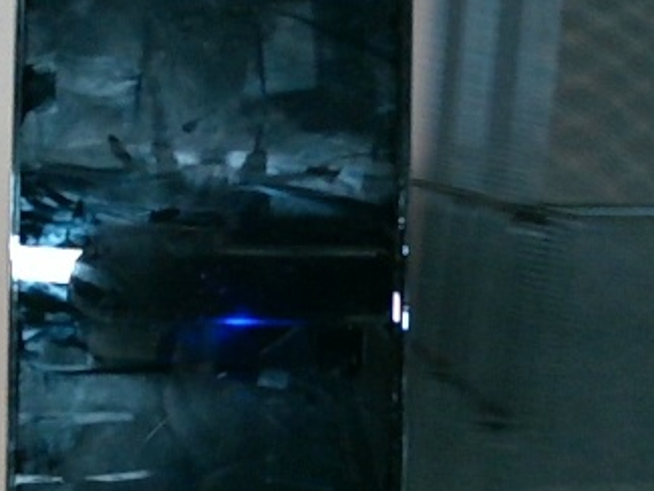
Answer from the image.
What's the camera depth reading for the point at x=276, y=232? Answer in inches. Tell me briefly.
The point at x=276, y=232 sits 5.4 in from the camera.
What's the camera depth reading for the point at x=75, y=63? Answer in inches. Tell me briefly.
The point at x=75, y=63 sits 5.1 in from the camera.
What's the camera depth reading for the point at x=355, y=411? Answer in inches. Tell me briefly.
The point at x=355, y=411 sits 5.4 in from the camera.
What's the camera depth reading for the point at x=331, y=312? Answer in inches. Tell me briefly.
The point at x=331, y=312 sits 5.4 in from the camera.
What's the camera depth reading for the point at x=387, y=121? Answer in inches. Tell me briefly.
The point at x=387, y=121 sits 5.4 in from the camera.
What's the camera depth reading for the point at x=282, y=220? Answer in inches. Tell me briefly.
The point at x=282, y=220 sits 5.3 in from the camera.
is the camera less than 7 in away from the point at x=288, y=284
Yep
